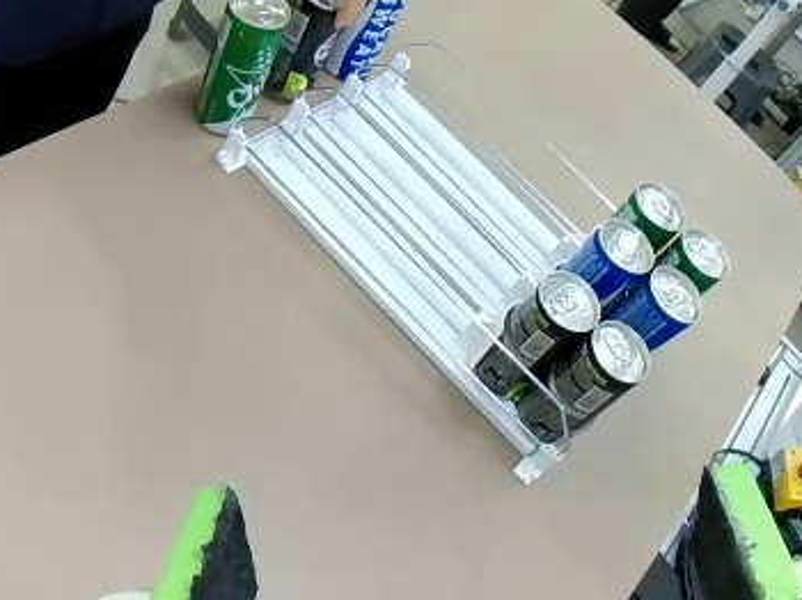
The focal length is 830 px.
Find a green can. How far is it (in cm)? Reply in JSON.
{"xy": [255, 21], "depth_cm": 62.4}
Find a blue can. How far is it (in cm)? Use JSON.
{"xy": [663, 308], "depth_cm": 60.9}
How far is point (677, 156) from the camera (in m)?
0.999
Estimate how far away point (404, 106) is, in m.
0.828
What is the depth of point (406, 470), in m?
0.606
